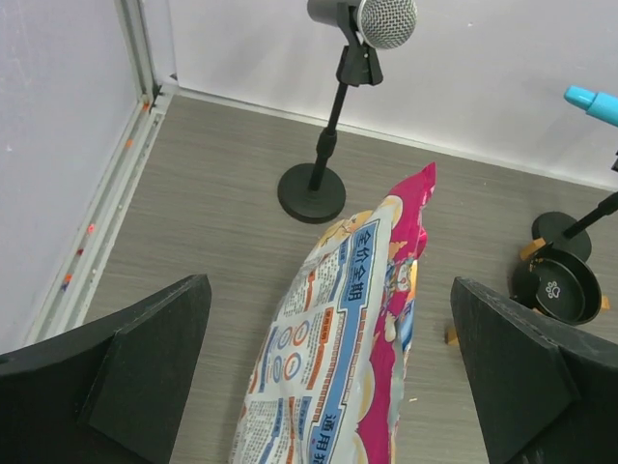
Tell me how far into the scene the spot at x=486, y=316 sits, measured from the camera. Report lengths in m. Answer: About 0.113 metres.
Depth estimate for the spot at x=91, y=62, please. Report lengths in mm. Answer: About 566 millimetres.
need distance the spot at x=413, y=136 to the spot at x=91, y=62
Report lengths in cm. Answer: About 53.2 centimetres.
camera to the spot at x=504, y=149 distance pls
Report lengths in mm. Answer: About 778 millimetres.
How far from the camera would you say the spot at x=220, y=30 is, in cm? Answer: About 65.6 centimetres.
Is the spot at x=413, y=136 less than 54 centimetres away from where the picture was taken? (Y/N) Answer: N.
